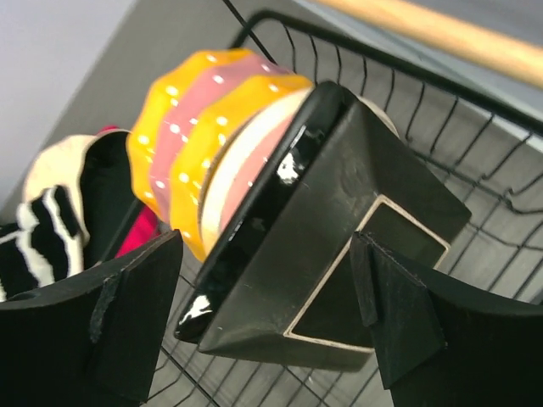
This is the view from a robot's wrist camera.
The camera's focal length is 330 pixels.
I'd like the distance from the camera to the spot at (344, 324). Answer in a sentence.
I'd say 25.9 cm.
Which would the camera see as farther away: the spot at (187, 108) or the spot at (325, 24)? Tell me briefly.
Looks like the spot at (325, 24).
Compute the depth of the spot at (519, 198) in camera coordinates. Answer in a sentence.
It's about 33.8 cm away.
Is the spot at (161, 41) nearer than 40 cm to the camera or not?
no
